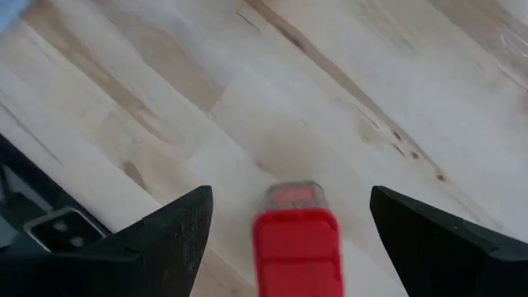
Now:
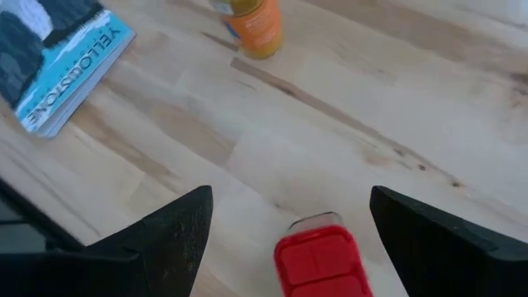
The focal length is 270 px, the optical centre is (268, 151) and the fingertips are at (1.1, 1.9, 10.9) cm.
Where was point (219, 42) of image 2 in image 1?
out of view
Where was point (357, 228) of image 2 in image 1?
[336, 204]
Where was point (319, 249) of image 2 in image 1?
[301, 231]
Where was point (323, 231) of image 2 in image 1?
[309, 214]
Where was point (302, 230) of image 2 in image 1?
[286, 207]
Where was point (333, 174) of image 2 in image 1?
[324, 144]
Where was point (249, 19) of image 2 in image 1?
out of view
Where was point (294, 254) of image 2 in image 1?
[274, 231]
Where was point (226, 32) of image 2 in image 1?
out of view
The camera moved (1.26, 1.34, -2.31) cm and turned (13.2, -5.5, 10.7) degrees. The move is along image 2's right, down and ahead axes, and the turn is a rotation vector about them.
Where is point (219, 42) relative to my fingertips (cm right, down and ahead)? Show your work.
Match in image 1: out of view, so can't triangulate
Estimated depth ≈ 26.9 cm
Right of the camera = (x - centre x) * depth / focal length = (219 - 268) * 26.9 / 270 = -4.9 cm
Down from the camera = (y - centre y) * depth / focal length = (42 - 151) * 26.9 / 270 = -10.9 cm
From the fingertips = (right, down, depth) - fingertips = (-4.9, -10.9, 26.9) - (1.1, 1.9, 10.9) = (-6.0, -12.8, 16.0) cm
Would the fingertips close on that exact spot? no
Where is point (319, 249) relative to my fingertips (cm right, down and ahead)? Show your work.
Match in image 1: (301, 231)
Lens distortion: small
Corrected for the turn = (301, 231) rotated by (-13.2, 5.5, -10.7) degrees = (355, 296)
Shift in y = 296 - 249 = 47 px
Pixels from centre = 296 - 151 = 145 px
Depth = (focal length * move down - pixels from centre * move ahead) / shift = (270 * 1.34 - 145 * (-2.31)) / 47 = (361.8 - (-334.95)) / 47 = 696.75 / 47 = 14.8 cm
Right of the camera = (x - centre x) * depth / focal length = (319 - 268) * 14.8 / 270 = 2.8 cm
Down from the camera = (y - centre y) * depth / focal length = (249 - 151) * 14.8 / 270 = 5.4 cm
From the fingertips = (right, down, depth) - fingertips = (2.8, 5.4, 14.8) - (1.1, 1.9, 10.9) = (1.7, 3.5, 3.9) cm
Would the fingertips close on that exact spot? no
